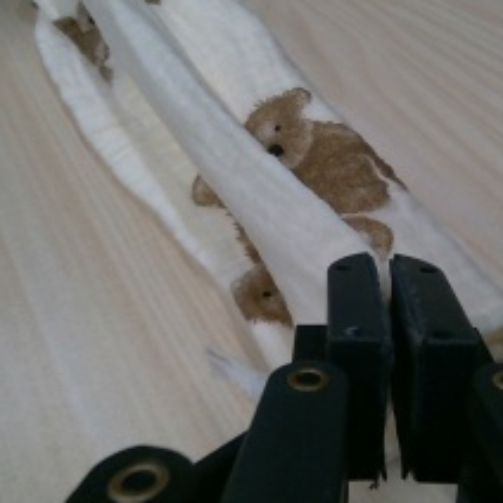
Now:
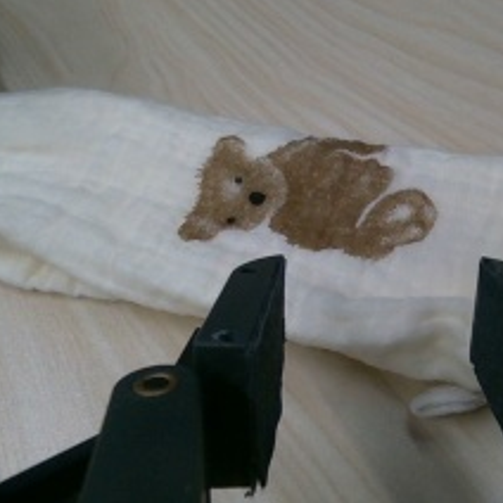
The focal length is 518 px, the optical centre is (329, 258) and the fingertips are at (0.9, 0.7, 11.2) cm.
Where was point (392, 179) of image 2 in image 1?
[459, 30]
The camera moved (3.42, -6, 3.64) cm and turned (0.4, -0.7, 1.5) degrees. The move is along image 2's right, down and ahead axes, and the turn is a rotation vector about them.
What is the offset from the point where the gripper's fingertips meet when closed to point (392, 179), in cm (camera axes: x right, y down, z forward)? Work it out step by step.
Same point in image 1: (459, 30)
Lens distortion: small
Without the rotation = (459, 30) rotated by (-0.4, 0.7, -1.5) degrees = (459, 30)
Shift in y = 30 - 179 = -149 px
Pixels from centre = 30 - 258 = -228 px
Depth = (focal length * move down - pixels from centre * move ahead) / shift = (518 * (-6) - (-228) * 3.64) / (-149) = (-3108 - (-829.92)) / (-149) = -2278.08 / (-149) = 15.3 cm
Right of the camera = (x - centre x) * depth / focal length = (392 - 329) * 15.3 / 518 = 1.9 cm
Down from the camera = (y - centre y) * depth / focal length = (179 - 258) * 15.3 / 518 = -2.3 cm
From the fingertips = (right, down, depth) - fingertips = (1.9, -2.3, 15.3) - (0.9, 0.7, 11.2) = (1.0, -3.0, 4.1) cm
Would closing now pinch that exact spot? no
